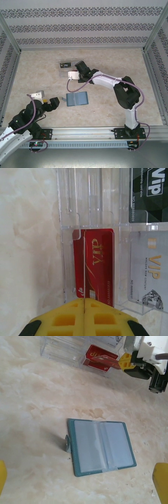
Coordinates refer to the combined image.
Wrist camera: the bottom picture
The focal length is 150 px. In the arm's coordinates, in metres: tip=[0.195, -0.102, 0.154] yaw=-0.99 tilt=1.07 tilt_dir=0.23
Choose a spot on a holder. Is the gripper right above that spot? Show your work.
Holder: pixel (100, 445)
Where the gripper would land: (23, 483)
Gap right in the image ≈ 0.131 m
Gap up in the image ≈ 0.073 m
Image right, in the arm's axes = (cos(yaw), sin(yaw)) = (cos(-0.99), sin(-0.99)) = (0.549, -0.836)
Image up, in the arm's axes = (-sin(yaw), cos(yaw)) = (0.836, 0.549)
Move = gap right × image right + gap up × image up = 0.131 × (0.549, -0.836) + 0.073 × (0.836, 0.549) = (0.133, -0.069) m
New position = tip + move = (0.195, -0.102) + (0.133, -0.069) = (0.328, -0.171) m
Distance to move = √(0.133² + (-0.069)²) = 0.150 m
Lined up (within 0.02 m)? 0.150 ≥ 0.02, so no
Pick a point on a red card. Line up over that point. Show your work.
Red card: pixel (105, 359)
Where the gripper would land: (23, 483)
Gap right in the image ≈ 0.133 m
Gap up in the image ≈ 0.280 m
Image right, in the arm's axes = (cos(yaw), sin(yaw)) = (cos(-0.99), sin(-0.99)) = (0.549, -0.836)
Image up, in the arm's axes = (-sin(yaw), cos(yaw)) = (0.836, 0.549)
Move = gap right × image right + gap up × image up = 0.133 × (0.549, -0.836) + 0.280 × (0.836, 0.549) = (0.307, 0.043) m
New position = tip + move = (0.195, -0.102) + (0.307, 0.043) = (0.502, -0.059) m
Distance to move = √(0.307² + 0.043²) = 0.310 m
Already lined up (within 0.02 m)? 0.310 ≥ 0.02, so no
